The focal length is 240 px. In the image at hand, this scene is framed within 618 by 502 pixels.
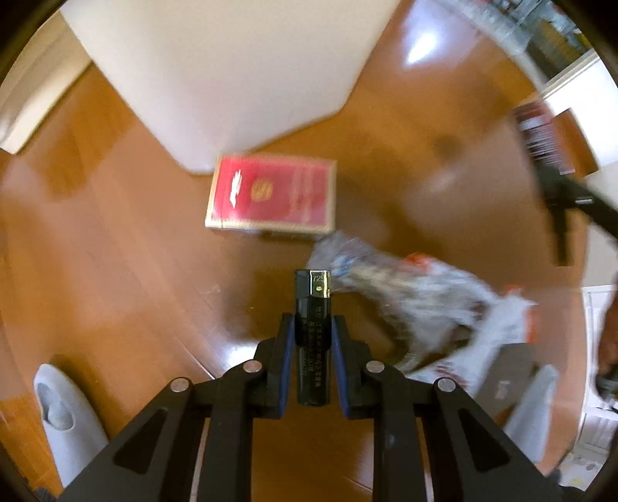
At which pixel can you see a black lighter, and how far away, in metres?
[313,320], 0.116 metres

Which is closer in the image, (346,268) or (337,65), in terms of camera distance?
(337,65)

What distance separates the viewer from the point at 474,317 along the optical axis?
15.7 centimetres

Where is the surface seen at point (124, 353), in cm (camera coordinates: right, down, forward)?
(-16.9, 8.5, 15.8)

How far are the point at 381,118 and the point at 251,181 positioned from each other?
159 mm

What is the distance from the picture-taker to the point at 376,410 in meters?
0.061

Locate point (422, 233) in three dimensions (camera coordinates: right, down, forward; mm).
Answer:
(109, -26, 205)

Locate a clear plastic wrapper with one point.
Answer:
[393, 285]

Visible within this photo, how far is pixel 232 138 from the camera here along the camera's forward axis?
15.5 centimetres

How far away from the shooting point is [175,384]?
6.5cm

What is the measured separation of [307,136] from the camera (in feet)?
0.659

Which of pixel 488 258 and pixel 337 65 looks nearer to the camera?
pixel 337 65

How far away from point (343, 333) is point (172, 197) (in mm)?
181

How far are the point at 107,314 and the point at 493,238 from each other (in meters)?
0.421

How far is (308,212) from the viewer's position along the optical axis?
180 mm

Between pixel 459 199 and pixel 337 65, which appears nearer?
pixel 337 65

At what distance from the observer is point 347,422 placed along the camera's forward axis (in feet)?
0.586

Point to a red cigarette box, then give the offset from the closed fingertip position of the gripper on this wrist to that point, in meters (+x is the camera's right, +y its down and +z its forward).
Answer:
(272, 195), offset (-0.027, -0.086, 0.047)

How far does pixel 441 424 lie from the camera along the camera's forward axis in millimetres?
50

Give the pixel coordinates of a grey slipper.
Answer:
[65, 416]

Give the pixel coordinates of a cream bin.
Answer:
(231,73)

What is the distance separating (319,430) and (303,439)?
1.8cm
